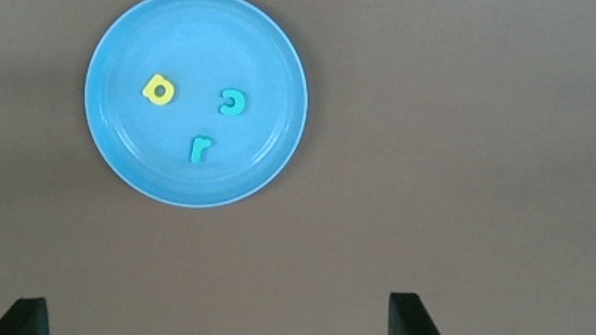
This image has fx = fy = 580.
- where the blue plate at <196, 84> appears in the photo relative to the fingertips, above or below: above
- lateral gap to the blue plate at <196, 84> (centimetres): 4.7 left
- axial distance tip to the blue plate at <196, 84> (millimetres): 371
